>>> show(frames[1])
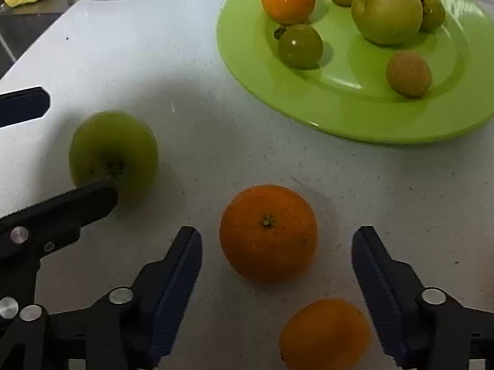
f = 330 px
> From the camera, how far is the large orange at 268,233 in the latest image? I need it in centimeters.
Its depth is about 12.0 cm.
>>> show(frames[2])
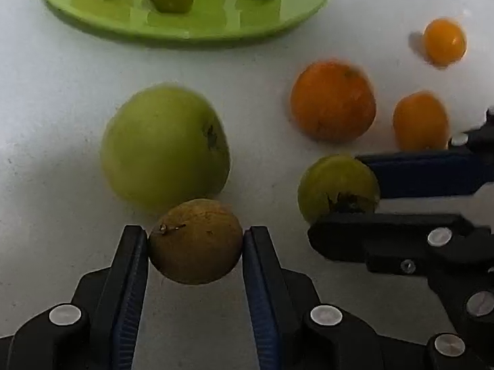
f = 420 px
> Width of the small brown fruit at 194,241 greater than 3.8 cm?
no
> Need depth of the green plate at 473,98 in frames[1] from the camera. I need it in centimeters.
17.4 cm or so.
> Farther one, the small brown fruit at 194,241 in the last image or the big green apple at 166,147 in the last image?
My answer is the big green apple.
